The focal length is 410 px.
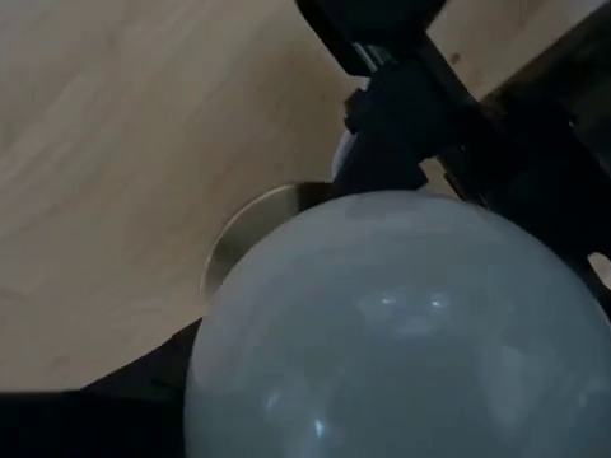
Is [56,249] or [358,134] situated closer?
[358,134]

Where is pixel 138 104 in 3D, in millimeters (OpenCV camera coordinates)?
(-68, -50, 171)

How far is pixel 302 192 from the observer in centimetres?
17.4

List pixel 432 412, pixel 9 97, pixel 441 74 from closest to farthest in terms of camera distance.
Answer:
pixel 432 412 → pixel 441 74 → pixel 9 97

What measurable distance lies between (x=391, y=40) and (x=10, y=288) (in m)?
0.173

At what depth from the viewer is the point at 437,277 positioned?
5.8 cm

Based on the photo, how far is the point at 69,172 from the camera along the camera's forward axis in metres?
0.170

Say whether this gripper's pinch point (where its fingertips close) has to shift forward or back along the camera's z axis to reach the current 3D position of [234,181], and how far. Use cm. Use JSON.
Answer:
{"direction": "forward", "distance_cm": 7.2}

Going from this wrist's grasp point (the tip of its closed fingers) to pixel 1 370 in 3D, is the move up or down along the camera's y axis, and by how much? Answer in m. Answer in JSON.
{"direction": "down", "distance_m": 0.039}

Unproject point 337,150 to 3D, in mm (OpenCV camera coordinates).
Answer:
(15, -35, 185)

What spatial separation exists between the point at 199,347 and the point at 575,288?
0.200 ft

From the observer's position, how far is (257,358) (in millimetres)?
61

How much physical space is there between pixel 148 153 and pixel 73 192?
0.034 meters

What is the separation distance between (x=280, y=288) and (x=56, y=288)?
148 millimetres

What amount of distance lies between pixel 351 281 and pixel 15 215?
163 millimetres

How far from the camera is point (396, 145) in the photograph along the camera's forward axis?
0.102 meters

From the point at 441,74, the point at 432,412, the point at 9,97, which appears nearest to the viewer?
the point at 432,412

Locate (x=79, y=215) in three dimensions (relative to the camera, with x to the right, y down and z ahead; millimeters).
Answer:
(-92, -5, 172)

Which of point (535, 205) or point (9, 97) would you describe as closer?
point (535, 205)

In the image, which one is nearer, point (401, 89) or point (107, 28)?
point (401, 89)

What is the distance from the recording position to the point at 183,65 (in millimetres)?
172

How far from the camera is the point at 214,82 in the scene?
17.4 centimetres

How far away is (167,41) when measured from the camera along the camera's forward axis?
0.169m

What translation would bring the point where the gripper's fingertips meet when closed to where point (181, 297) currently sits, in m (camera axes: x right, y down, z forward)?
(-0.070, 0.010, 0.074)

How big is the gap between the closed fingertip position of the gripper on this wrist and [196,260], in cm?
9.7

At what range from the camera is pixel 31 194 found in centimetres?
16.9

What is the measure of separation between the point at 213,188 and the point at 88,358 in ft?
0.295
